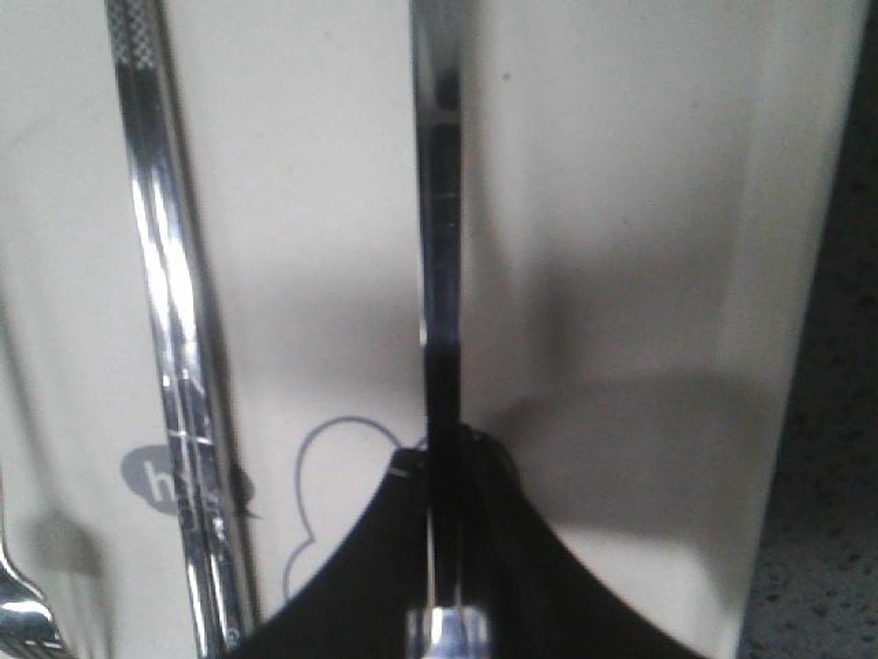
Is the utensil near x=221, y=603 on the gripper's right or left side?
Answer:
left
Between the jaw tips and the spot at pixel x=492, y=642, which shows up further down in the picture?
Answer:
the spot at pixel x=492, y=642
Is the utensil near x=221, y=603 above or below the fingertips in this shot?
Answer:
below
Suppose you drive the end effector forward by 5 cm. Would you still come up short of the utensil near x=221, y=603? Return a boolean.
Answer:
false
